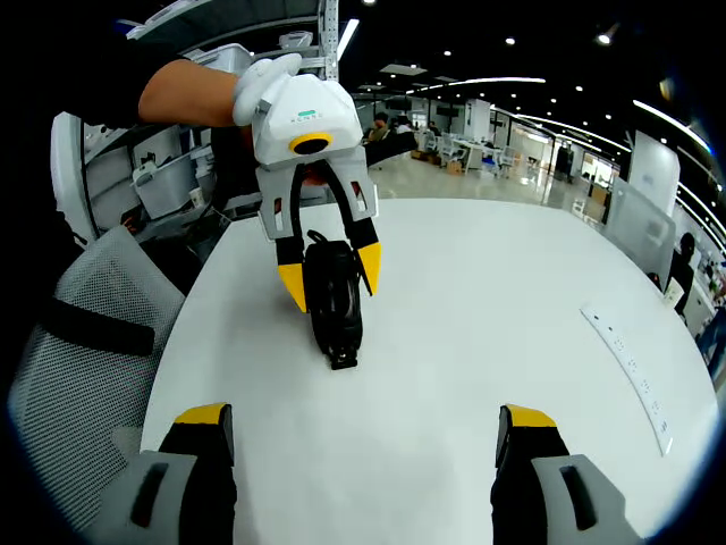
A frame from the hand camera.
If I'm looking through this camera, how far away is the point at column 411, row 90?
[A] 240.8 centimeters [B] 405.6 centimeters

[B] 405.6 centimeters

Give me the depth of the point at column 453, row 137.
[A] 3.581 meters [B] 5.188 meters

[A] 3.581 meters

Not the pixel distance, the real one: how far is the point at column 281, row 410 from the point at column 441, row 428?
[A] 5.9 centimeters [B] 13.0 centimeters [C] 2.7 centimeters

[B] 13.0 centimeters

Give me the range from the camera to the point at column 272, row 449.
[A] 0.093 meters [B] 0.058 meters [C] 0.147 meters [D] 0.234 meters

[C] 0.147 meters

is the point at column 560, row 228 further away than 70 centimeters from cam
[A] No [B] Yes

[A] No

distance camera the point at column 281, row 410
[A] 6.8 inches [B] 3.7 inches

[A] 6.8 inches

